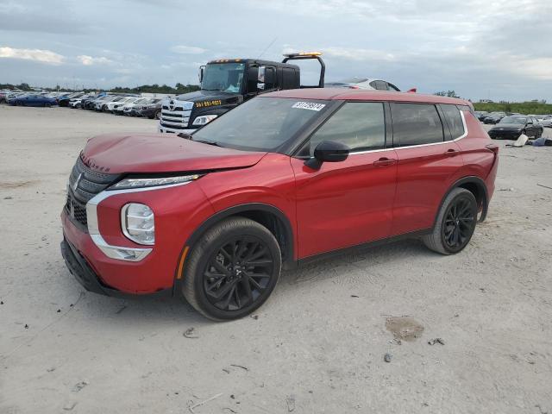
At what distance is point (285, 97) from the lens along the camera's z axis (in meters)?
4.70

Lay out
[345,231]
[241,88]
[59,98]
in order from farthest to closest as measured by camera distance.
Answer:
[59,98]
[241,88]
[345,231]

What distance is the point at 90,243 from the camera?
3340mm

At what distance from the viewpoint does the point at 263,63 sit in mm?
12242

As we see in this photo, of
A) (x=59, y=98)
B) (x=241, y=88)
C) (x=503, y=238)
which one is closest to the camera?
(x=503, y=238)

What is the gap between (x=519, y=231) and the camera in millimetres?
6355

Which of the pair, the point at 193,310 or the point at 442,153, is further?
the point at 442,153

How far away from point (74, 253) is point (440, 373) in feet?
8.81

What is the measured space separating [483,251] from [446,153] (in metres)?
1.34

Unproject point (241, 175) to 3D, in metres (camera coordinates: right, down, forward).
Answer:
(-0.25, -0.23, 3.55)

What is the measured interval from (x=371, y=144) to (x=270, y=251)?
146cm

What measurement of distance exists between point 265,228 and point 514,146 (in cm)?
1975

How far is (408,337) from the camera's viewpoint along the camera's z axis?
3557 millimetres

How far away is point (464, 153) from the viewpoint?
17.1 ft

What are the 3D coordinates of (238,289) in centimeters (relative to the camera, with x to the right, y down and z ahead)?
(-29, 64, 373)

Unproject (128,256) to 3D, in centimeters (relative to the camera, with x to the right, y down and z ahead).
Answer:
(-100, 34, 326)

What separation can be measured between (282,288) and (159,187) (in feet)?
5.30

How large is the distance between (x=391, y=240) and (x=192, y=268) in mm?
2178

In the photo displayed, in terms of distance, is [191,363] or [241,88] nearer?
[191,363]

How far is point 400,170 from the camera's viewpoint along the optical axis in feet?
15.0

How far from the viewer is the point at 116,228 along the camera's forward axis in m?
3.25

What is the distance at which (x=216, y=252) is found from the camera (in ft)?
11.4
